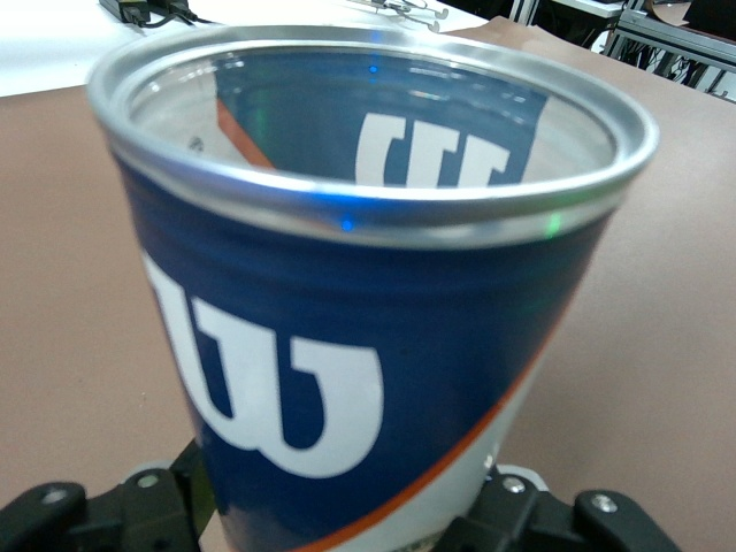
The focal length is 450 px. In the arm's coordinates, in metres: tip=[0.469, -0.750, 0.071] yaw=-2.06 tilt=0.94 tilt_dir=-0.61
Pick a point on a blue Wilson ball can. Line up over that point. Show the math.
Blue Wilson ball can: at (345, 311)
Spot straight below the gripper: (328, 521)
Error right in the picture ≈ -0.010 m (as if seen from straight overhead; perspective puts the point's pixel right of the landing spot)
Error up in the picture ≈ -0.029 m (as if seen from straight overhead; perspective puts the point's pixel above the landing spot)
Picture right, in the arm's axes = (cos(yaw), sin(yaw)) = (cos(-2.06), sin(-2.06)) = (-0.470, -0.883)
Picture up, in the arm's axes = (-sin(yaw), cos(yaw)) = (0.883, -0.470)
Move = error right · picture right + error up · picture up = -0.010 · (-0.470, -0.883) + (-0.029) · (0.883, -0.470) = (-0.021, 0.022) m
Goal = tip + move = (0.469, -0.750) + (-0.021, 0.022) = (0.448, -0.728) m
Distance to move = √((-0.021)² + 0.022²) = 0.030 m
Lined up already (within 0.02 m)? 0.030 ≥ 0.02, so no
